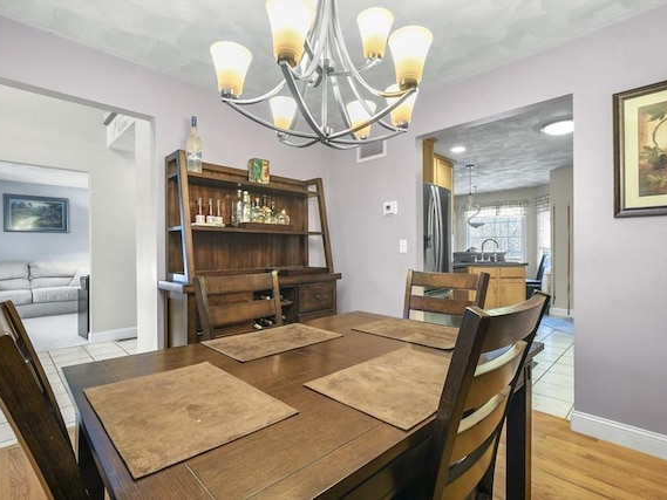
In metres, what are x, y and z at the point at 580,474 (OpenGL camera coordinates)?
(1.23, -1.12, -1.68)

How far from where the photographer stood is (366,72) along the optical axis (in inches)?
95.9

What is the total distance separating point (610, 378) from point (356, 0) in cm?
252

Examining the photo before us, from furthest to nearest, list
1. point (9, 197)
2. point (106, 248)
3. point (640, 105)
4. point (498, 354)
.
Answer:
point (9, 197), point (106, 248), point (640, 105), point (498, 354)

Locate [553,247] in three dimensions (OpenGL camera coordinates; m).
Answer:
(3.62, 0.04, -5.56)

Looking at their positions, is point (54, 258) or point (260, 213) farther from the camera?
point (54, 258)

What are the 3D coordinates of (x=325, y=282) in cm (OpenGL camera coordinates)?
(-7, -28, -290)

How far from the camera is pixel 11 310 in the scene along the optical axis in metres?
0.87

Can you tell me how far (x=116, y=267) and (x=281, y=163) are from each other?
279 centimetres

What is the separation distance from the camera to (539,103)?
2.23m

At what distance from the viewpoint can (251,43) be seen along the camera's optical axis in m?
2.12

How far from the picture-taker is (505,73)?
2.36m

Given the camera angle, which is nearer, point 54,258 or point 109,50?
point 109,50

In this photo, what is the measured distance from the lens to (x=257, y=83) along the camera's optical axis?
2.64 meters

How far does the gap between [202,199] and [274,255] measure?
31.0 inches

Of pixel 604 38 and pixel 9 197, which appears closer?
pixel 604 38

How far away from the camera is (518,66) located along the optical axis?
2298 millimetres

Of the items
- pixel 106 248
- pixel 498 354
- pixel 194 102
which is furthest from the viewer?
pixel 106 248

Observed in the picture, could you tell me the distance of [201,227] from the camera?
2433 mm

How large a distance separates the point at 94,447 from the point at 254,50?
7.39ft

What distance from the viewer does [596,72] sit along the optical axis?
1997 millimetres

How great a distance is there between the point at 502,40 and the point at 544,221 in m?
5.93

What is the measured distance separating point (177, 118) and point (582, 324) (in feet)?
10.2
